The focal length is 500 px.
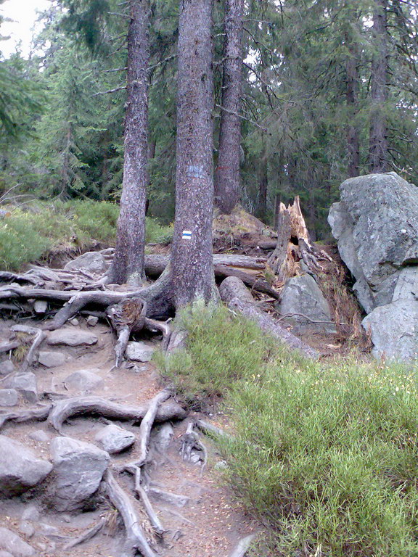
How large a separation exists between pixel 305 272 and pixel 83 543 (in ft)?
24.9

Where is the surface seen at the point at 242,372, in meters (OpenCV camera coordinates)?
(0.44, 1.22, 6.44)

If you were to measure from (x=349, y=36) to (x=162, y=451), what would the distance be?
12.5m

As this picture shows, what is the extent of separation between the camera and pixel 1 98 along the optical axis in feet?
15.7

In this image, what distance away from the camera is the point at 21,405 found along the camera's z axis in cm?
581

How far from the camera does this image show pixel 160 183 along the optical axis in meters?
17.9

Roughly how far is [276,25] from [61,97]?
28.1ft

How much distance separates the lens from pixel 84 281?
32.2 ft

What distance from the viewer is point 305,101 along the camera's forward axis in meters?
15.3

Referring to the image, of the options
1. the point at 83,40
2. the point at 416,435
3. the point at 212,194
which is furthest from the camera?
the point at 83,40

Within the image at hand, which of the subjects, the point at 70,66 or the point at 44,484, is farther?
the point at 70,66

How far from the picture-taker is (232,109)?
513 inches

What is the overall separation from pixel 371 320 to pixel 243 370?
3.30 meters

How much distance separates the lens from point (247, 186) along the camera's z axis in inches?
699

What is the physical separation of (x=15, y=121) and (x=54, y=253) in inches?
299

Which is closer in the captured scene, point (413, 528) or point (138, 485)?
point (413, 528)

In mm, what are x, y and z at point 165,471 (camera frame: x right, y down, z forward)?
(-465, 2077, 5359)

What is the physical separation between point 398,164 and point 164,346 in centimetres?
1240

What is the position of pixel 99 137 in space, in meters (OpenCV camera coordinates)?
(-4.86, -6.28, 22.12)

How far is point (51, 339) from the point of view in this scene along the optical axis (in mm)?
7551

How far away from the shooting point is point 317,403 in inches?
161

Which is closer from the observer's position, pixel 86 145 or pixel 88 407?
pixel 88 407

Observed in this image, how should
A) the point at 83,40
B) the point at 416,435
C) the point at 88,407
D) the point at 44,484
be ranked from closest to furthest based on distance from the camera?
the point at 416,435 → the point at 44,484 → the point at 88,407 → the point at 83,40
